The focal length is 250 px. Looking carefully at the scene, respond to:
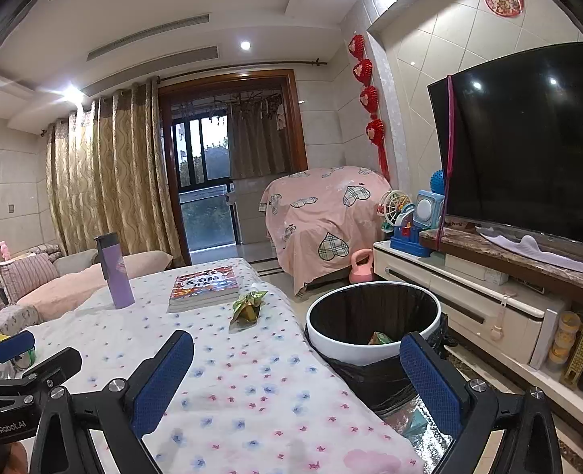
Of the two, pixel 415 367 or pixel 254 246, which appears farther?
pixel 254 246

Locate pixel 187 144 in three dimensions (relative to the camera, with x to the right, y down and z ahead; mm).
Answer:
(-1667, -1524, 3576)

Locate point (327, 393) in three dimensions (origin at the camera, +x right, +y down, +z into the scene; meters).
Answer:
(0.038, 0.164, 0.221)

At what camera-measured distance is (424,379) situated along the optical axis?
0.072 m

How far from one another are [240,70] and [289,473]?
2908 millimetres

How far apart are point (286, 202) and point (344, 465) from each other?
194.5 centimetres

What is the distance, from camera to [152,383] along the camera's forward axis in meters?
0.063

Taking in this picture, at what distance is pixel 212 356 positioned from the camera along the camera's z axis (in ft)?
1.026

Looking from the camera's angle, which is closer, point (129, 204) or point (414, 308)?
point (414, 308)

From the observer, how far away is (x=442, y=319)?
27.1cm

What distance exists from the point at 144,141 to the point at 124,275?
6.923ft

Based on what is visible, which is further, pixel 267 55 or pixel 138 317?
pixel 267 55

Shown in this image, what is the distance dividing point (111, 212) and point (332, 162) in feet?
7.774

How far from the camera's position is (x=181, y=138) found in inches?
139.48

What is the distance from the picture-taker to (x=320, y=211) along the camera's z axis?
5.739ft

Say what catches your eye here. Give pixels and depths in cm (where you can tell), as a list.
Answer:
- large TV (532,144)
- TV cabinet (470,302): 74.0 cm

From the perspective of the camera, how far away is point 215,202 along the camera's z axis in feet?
12.401

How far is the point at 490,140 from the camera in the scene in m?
0.743
